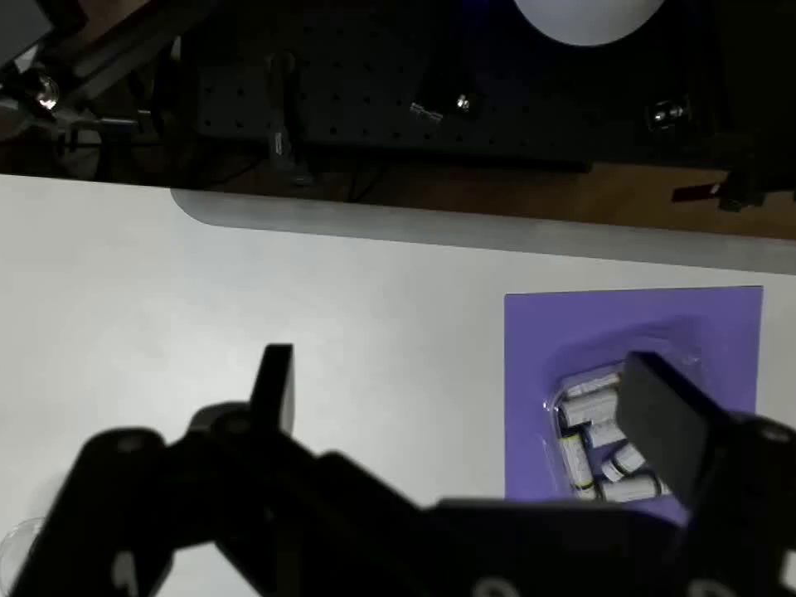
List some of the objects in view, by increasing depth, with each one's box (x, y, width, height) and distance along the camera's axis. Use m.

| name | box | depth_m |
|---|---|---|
| white glue stick | [558, 388, 60, 40] | 0.613 |
| white glue stick | [559, 434, 35, 56] | 0.632 |
| white glue stick | [599, 474, 64, 28] | 0.633 |
| purple square sheet | [504, 287, 259, 236] | 0.634 |
| clear plastic container | [544, 319, 159, 188] | 0.637 |

